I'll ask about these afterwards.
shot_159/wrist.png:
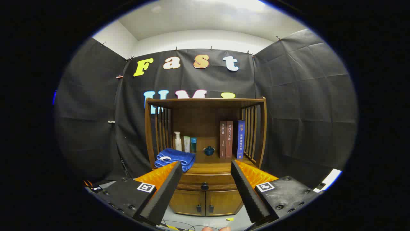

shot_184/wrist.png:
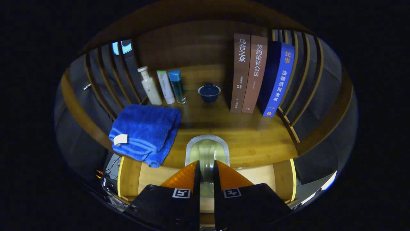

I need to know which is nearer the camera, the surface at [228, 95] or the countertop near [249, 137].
countertop near [249, 137]

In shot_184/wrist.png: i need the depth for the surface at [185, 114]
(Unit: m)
0.330

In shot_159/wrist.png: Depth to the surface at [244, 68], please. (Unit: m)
1.152

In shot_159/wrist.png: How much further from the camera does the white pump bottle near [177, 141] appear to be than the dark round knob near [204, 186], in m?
0.264

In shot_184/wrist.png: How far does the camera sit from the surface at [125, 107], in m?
0.238

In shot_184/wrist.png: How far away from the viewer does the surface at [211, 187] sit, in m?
0.106

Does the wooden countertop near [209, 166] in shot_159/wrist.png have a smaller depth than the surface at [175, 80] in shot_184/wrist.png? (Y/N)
N

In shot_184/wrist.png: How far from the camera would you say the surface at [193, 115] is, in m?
0.324

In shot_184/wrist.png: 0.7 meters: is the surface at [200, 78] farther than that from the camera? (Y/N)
N

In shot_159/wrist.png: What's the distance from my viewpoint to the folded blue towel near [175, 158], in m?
0.484

